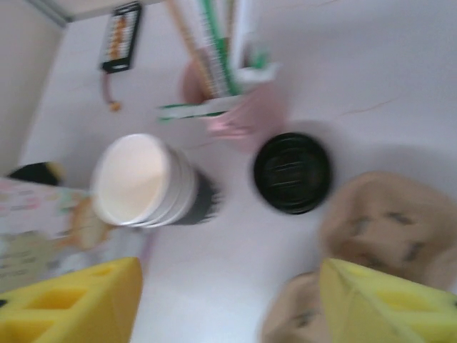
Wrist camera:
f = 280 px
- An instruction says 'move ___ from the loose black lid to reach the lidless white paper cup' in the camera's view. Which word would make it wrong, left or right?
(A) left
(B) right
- (B)
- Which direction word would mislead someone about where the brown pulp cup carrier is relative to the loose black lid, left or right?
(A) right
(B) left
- (B)
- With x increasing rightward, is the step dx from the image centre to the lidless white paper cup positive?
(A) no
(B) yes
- (A)
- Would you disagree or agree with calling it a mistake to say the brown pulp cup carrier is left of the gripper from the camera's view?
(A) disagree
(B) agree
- (B)
